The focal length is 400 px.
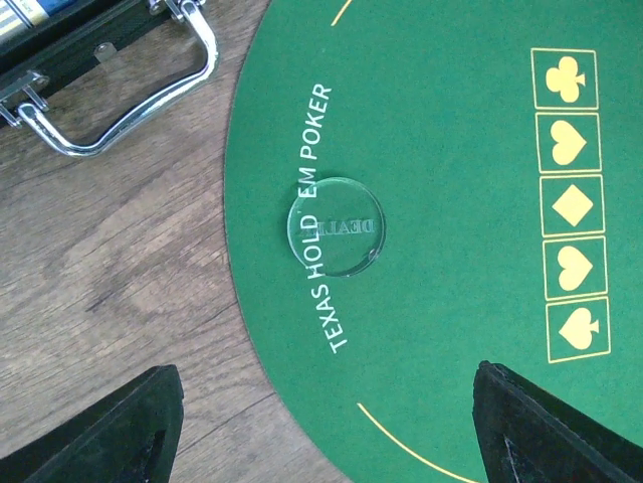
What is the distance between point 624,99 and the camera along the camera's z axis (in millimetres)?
293

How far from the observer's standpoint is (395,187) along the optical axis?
0.253 meters

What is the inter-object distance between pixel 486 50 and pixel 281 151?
0.160m

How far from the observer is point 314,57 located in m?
0.241

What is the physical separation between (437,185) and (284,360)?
149 mm

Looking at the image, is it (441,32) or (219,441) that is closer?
(219,441)

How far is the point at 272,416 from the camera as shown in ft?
0.786

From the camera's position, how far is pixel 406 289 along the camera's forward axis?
256mm

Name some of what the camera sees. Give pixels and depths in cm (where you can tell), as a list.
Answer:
- wooden table [112, 273]: 21.9 cm
- clear dealer disc [335, 226]

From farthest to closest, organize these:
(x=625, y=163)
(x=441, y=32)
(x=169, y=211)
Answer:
(x=625, y=163), (x=441, y=32), (x=169, y=211)

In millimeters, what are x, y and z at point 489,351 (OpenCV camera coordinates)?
(114, 74, 271)

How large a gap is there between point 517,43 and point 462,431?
0.271m

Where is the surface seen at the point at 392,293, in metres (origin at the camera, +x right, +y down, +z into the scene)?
(0.043, 0.031, 0.254)

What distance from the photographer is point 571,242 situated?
28.4 cm

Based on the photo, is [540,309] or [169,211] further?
[540,309]

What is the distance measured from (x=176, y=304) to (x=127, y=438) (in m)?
0.164

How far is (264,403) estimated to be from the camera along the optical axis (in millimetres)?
238

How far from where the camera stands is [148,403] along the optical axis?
0.255 feet
